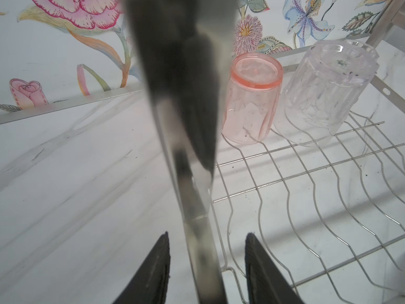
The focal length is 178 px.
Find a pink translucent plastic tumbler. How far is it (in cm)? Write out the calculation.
Pixel: (250, 104)
Edge pixels: (226, 95), (277, 104)
Size in the image = sqrt((277 - 226)^2 + (104 - 95)^2) = 52 px
True size: about 5.4 cm
Depth = focal length * true size / size in the image = 178 * 5.4 / 52 = 18.5 cm
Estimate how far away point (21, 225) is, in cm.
21.5
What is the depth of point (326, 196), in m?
0.246
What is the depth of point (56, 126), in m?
0.295
